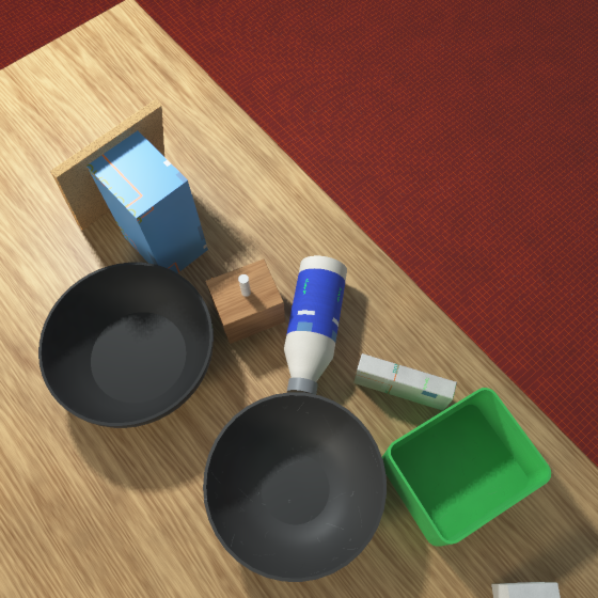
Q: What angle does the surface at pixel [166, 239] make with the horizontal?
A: approximately 90 deg
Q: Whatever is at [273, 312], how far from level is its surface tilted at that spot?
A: approximately 89 deg
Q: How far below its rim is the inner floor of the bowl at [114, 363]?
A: approximately 2 in
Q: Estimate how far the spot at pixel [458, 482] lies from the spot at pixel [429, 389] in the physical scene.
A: approximately 4 in
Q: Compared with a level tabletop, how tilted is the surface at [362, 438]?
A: approximately 69 deg
